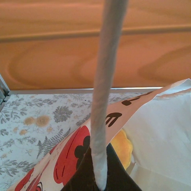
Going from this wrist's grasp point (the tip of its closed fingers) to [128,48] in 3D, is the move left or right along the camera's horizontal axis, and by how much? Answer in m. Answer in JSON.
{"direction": "right", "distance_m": 0.093}

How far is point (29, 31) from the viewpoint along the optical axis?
429 mm

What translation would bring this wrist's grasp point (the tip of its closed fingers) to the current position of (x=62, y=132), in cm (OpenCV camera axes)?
(-9.3, 6.6, 32.3)

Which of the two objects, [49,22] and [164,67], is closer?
[49,22]

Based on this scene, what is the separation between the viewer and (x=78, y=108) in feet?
1.551

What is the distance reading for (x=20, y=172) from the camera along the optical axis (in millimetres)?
350

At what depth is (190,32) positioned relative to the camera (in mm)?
409

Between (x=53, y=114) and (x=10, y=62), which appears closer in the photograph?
(x=53, y=114)

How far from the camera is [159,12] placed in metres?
0.378

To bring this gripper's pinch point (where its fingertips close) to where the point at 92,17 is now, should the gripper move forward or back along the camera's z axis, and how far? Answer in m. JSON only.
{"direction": "forward", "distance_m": 0.301}

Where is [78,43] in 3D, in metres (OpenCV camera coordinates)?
(-0.048, -0.150, 0.448)

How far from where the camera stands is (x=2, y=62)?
505 mm

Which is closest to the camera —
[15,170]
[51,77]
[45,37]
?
[15,170]

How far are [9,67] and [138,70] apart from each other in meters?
0.429

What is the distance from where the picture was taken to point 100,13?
0.390 m

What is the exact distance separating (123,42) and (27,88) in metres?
0.386

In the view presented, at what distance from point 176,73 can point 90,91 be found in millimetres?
287

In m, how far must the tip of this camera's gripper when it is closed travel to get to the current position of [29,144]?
0.362

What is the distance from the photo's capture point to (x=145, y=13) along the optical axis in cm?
38.2

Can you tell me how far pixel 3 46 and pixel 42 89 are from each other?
0.186 meters

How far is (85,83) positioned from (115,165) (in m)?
0.493

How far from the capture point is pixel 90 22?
40.4 cm

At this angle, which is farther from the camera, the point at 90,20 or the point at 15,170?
the point at 90,20

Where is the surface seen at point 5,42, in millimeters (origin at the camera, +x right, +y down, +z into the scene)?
(-265, -156, 456)

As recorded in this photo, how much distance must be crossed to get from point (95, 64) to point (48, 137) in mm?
255

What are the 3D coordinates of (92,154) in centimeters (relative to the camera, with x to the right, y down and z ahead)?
(-0.1, 2.8, 7.3)

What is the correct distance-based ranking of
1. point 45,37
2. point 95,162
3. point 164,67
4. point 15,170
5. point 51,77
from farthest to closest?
point 51,77 → point 164,67 → point 45,37 → point 15,170 → point 95,162
